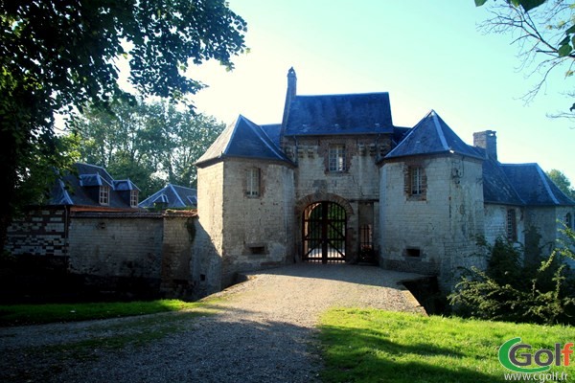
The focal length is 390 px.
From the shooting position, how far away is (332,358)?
5266 millimetres

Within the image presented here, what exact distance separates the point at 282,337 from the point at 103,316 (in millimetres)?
4492

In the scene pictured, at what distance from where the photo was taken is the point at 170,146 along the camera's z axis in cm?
3941

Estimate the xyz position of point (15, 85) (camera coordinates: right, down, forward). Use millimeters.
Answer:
(-4371, -1704, 6340)

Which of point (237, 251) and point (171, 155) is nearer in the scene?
point (237, 251)

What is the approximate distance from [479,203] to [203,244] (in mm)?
10688

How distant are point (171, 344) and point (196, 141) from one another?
118ft

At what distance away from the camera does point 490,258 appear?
13.9m

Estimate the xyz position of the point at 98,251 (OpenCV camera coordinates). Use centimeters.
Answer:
(-825, 261, 1719)

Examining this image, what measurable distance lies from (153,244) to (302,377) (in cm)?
1317

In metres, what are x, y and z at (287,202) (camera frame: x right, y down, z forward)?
(-0.02, 0.45, 16.14)

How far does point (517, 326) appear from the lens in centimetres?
747

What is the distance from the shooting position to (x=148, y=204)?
29.6m

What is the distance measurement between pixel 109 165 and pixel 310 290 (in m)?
31.0

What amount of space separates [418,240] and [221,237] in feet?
23.1

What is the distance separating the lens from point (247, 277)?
524 inches

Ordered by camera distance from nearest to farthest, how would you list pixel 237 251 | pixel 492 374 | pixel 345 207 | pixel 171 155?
pixel 492 374 → pixel 237 251 → pixel 345 207 → pixel 171 155

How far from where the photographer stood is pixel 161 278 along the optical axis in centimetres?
1609

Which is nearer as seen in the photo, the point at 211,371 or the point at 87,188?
the point at 211,371

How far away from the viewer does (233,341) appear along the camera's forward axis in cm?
614

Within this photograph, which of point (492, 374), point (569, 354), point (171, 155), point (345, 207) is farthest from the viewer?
point (171, 155)

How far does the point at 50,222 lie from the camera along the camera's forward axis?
17.8 metres

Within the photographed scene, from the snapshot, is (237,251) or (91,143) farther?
(237,251)
